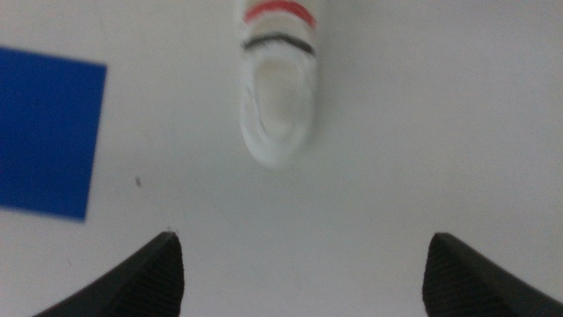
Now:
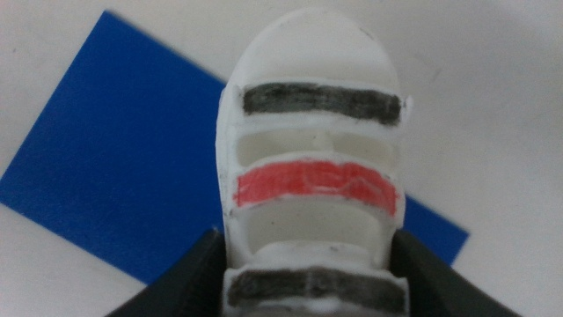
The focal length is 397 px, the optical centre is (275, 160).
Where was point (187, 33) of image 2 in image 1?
out of view
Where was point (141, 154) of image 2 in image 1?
out of view
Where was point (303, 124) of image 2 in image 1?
out of view
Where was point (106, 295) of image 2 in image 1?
out of view
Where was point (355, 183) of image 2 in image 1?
moved
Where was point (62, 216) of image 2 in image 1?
out of view
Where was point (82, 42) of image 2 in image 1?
out of view
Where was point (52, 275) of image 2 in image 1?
out of view
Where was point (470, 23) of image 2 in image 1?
out of view
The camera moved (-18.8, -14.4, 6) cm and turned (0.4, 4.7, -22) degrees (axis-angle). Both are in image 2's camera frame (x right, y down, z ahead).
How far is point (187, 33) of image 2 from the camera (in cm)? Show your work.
Same point in image 1: out of view, so can't triangulate
Depth by eye ≈ 18.1 cm
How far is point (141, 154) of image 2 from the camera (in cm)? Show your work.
Same point in image 1: out of view, so can't triangulate
Depth by eye ≈ 17.8 cm
